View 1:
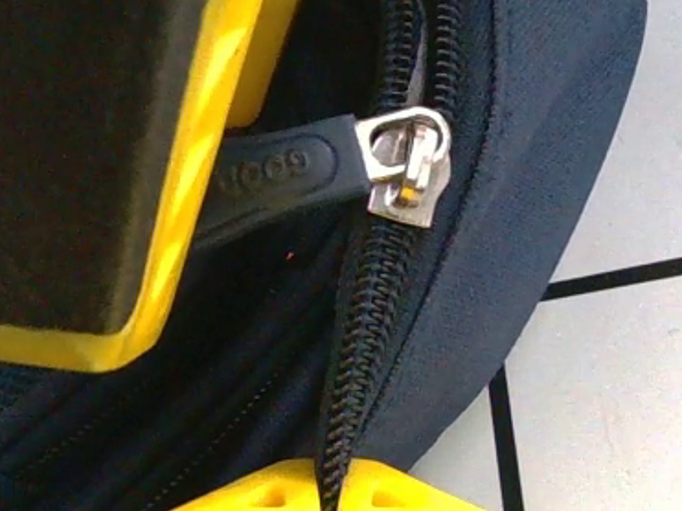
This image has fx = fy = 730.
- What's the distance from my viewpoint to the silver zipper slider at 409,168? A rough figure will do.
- The camera is 92 mm from the silver zipper slider at 409,168.
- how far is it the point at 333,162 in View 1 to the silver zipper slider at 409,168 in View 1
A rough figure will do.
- It's about 10 mm.
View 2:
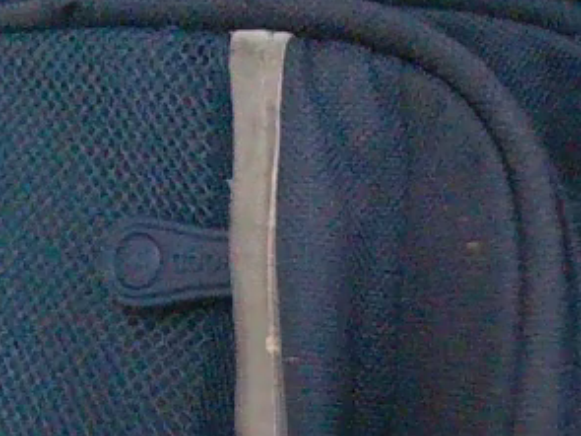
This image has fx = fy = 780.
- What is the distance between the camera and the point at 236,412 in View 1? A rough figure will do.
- 117 mm.
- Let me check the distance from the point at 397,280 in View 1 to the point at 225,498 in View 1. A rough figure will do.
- Somewhere around 36 mm.
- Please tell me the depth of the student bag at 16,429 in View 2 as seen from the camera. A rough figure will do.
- 119 mm from the camera.
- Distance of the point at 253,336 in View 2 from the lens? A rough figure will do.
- The camera is 103 mm from the point at 253,336 in View 2.
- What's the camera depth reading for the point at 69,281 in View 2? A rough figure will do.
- Around 122 mm.
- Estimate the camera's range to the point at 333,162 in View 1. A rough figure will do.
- Approximately 90 mm.
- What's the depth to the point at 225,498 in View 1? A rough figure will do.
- Estimated at 80 mm.
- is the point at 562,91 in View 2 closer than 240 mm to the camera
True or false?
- true
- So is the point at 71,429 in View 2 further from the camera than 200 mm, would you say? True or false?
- false
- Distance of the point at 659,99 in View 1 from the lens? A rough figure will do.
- 168 mm or so.
